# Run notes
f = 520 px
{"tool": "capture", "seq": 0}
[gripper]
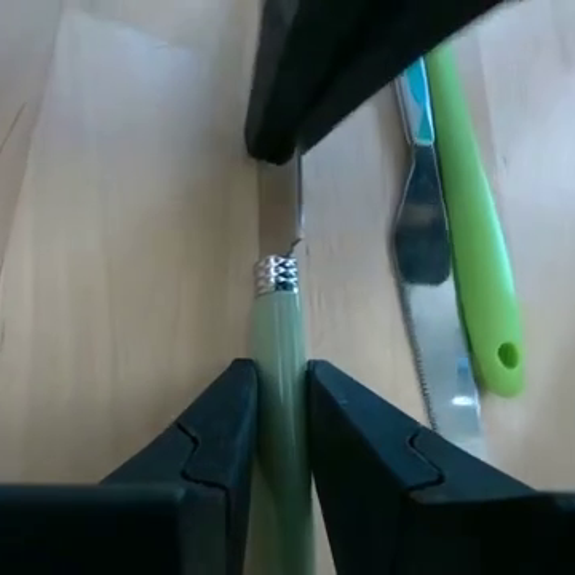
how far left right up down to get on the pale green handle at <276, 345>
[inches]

Left by 0.0 inches / up by 0.5 inches

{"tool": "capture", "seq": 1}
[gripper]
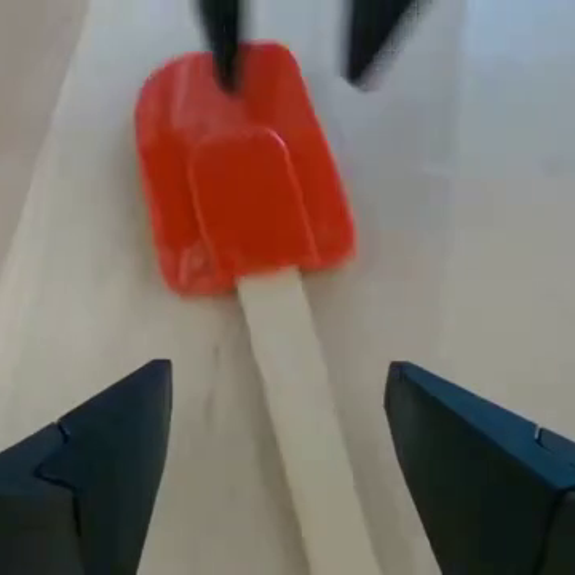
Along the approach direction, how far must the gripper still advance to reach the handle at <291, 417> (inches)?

Roughly 1.5 inches

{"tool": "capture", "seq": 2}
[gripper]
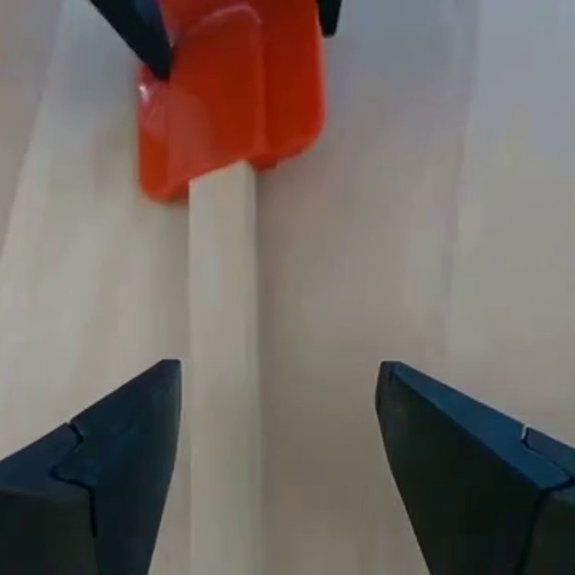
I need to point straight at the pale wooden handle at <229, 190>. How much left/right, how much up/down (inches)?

Left by 0.4 inches / up by 1.3 inches

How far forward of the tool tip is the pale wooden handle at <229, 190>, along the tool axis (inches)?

Roughly 2.1 inches

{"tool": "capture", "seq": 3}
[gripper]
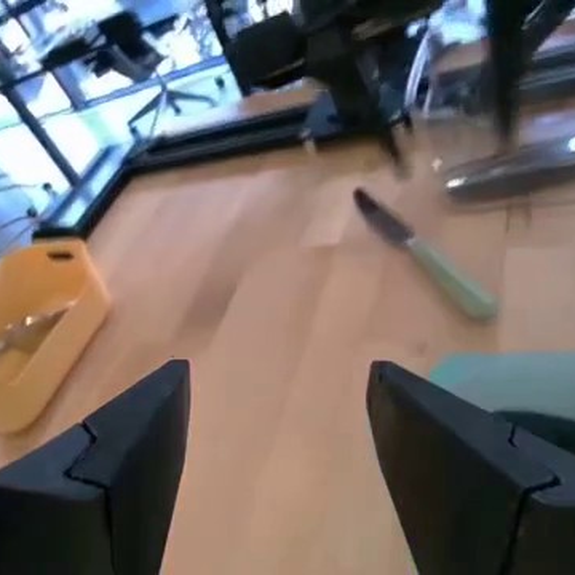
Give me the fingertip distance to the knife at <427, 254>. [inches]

Roughly 14.4 inches

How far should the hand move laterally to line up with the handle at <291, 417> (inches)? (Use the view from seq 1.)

Right by 0.3 inches

